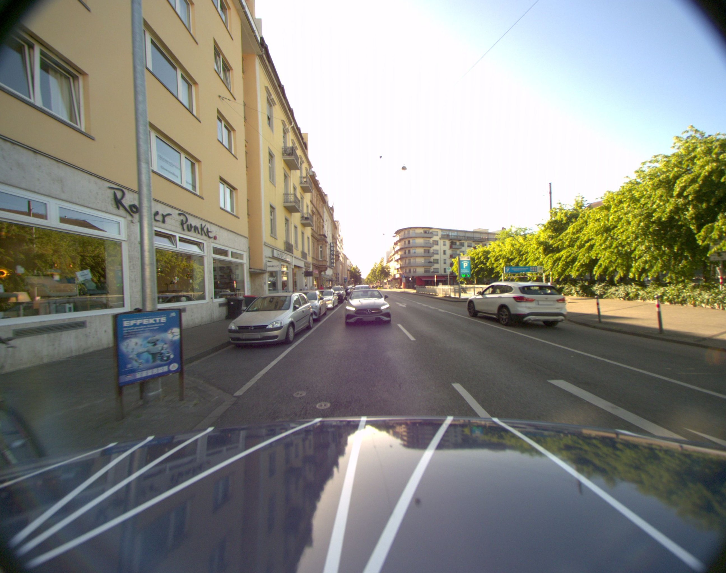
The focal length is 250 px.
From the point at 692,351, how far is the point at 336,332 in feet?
31.8

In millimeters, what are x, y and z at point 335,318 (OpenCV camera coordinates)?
(-1502, 1527, 13240)

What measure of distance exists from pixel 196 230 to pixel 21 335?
6.10 metres

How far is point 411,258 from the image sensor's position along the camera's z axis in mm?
75200

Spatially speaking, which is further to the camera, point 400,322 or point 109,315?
point 400,322

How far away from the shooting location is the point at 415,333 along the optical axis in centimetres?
912

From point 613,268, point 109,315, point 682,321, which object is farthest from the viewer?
point 613,268

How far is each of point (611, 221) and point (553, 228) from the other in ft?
26.8

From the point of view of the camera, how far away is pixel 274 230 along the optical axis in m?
19.5

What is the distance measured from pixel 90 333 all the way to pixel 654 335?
16110mm

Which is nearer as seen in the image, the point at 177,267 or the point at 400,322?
the point at 400,322

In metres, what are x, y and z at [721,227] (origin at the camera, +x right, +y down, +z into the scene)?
(13.93, -2.43, 9.95)

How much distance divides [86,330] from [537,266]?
31.2 metres

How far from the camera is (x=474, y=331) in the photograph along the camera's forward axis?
9.28m

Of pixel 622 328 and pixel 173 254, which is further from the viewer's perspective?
pixel 622 328

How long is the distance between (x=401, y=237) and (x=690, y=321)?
68282 millimetres

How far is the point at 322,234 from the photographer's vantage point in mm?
37460

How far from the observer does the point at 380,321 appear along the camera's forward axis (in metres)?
9.95

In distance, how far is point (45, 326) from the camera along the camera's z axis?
5.28 m

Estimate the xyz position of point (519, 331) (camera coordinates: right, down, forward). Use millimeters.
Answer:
(4877, 1306, 7987)

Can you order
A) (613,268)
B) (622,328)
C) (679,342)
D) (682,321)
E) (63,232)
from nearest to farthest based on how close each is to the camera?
(63,232), (679,342), (622,328), (682,321), (613,268)

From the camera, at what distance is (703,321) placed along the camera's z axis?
1012 cm

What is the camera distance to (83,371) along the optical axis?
16.9ft
